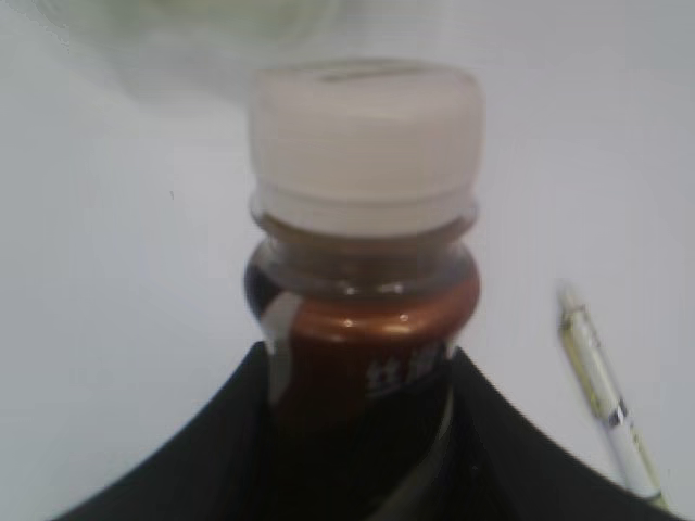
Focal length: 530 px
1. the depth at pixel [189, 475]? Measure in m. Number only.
0.071
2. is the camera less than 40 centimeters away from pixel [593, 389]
yes
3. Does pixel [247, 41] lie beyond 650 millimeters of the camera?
no
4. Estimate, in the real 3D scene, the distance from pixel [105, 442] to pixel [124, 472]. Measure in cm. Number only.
1.5
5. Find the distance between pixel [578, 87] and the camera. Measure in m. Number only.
0.283
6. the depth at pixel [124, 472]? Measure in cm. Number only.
23.1
